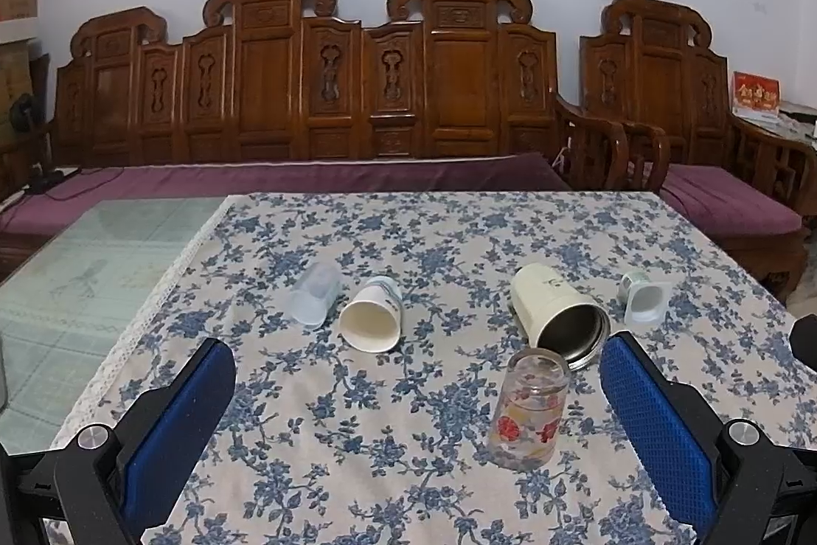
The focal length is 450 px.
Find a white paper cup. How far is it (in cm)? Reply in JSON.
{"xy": [372, 317], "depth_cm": 50.4}
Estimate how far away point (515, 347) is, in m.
0.523
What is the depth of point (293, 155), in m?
1.584
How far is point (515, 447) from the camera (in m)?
0.349
